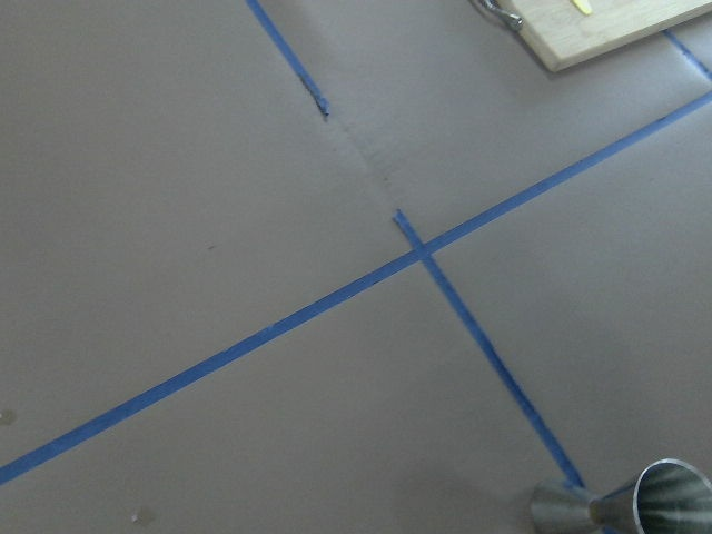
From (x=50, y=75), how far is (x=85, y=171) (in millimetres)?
113

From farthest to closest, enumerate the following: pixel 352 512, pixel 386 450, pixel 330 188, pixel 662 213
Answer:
pixel 662 213
pixel 330 188
pixel 386 450
pixel 352 512

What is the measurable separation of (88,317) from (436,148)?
32.4 cm

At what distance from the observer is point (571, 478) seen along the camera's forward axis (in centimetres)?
36.2

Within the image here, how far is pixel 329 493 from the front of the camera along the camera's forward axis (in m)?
0.334

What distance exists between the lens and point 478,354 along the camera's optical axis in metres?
0.395

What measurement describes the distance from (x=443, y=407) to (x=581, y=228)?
218 mm

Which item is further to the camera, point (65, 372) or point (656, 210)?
point (656, 210)

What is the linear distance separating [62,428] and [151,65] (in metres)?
0.325

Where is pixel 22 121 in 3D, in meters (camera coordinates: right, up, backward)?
(-0.276, 0.123, -0.426)

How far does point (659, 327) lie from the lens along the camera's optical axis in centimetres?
43.2

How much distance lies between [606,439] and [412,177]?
0.261 meters

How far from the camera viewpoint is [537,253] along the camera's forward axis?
447 mm

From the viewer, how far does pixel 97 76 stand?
46.0 cm

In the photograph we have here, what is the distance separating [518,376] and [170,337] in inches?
10.12

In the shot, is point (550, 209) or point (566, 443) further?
point (550, 209)

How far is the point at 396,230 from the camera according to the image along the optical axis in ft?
1.425

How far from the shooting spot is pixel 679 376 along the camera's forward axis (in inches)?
16.28

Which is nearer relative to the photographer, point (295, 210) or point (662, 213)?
point (295, 210)

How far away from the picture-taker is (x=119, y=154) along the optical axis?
1.397 feet

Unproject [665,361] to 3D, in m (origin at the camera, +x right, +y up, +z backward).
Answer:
(0.250, -0.074, -0.418)

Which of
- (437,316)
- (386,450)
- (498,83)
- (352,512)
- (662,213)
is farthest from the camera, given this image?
(498,83)

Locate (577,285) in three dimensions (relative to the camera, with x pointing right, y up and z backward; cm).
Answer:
(18.7, -1.3, -43.8)
